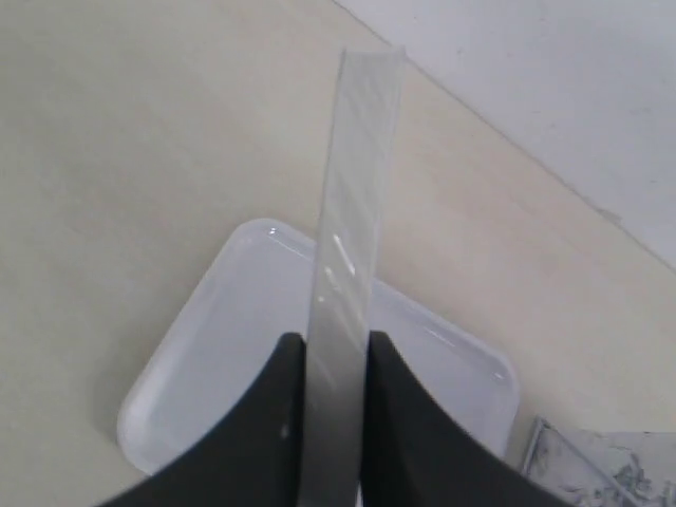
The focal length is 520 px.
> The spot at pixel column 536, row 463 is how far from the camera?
Estimated at 41.0 cm.
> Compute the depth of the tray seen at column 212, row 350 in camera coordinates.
It's about 37.3 cm away.
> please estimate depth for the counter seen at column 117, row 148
40.6 cm from the camera.
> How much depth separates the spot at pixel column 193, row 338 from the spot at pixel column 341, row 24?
The spot at pixel column 341, row 24 is 15.1 cm farther back.
